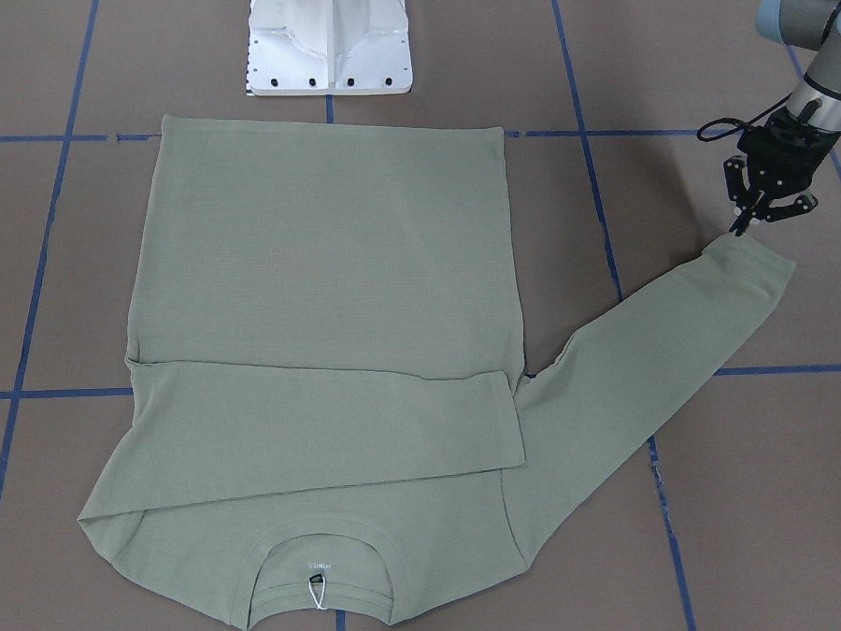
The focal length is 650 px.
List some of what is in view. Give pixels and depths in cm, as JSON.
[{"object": "green long-sleeve shirt", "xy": [338, 422], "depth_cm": 80.8}]
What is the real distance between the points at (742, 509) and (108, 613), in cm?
75.2
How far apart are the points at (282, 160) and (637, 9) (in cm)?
69.5
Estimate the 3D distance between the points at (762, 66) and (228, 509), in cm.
110.7
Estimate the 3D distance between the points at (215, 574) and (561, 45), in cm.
97.0
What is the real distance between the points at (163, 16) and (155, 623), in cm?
91.7
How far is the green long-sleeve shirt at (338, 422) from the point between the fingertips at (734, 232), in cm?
63.0
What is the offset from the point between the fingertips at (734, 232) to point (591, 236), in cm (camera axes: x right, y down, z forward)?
-20.3, 0.4, 1.1
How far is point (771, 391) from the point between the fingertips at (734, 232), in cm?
23.3
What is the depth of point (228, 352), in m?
0.84
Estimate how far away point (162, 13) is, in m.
1.08
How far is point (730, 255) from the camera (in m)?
0.94
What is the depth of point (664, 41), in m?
1.12
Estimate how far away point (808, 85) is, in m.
0.77
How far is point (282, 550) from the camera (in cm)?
74.7
